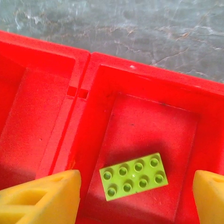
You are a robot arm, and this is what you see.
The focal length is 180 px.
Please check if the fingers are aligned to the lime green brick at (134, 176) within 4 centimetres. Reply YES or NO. NO.
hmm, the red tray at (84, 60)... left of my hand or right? Left.
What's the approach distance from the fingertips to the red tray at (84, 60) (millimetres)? 77 millimetres.
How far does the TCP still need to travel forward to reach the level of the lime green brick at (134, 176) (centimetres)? 6.5 centimetres.
